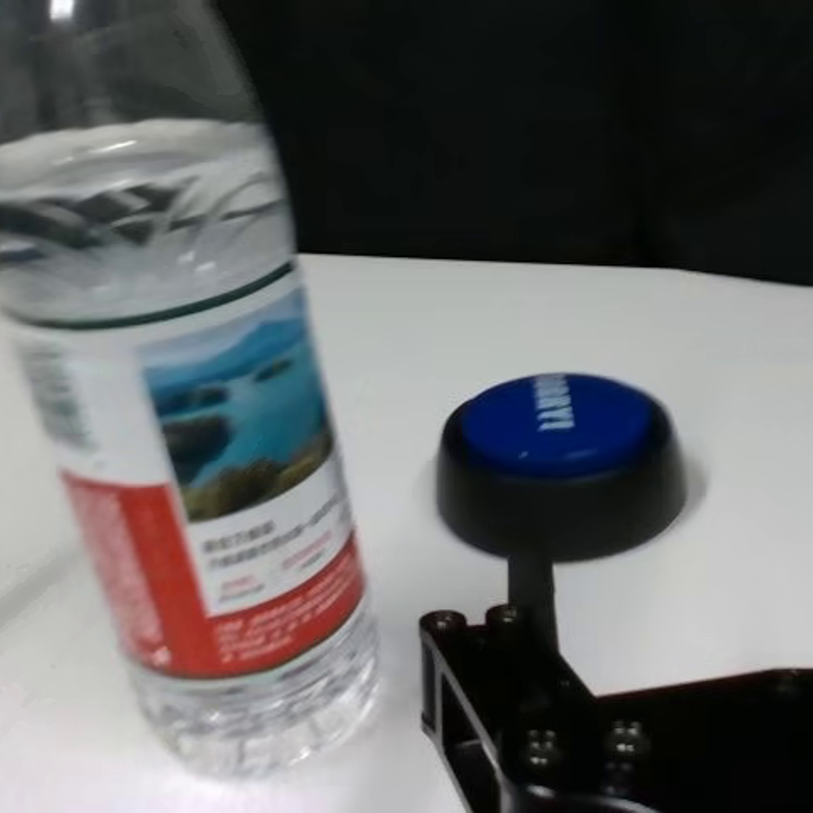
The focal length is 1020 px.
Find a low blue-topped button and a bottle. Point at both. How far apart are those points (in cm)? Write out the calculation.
Low blue-topped button: pixel (559, 424), depth ≈ 33.3 cm
Bottle: pixel (119, 185), depth ≈ 18.2 cm
Offset across the image ≈ 9.6 cm
Depth offset = 33.3 - 18.2 = 15.1 cm
Distance = √(offset across the image² + depth offset²) = √(9.6² + 15.1²) = 17.9 cm
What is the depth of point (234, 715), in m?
0.238
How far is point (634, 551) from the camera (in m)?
0.326
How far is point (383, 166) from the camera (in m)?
0.605
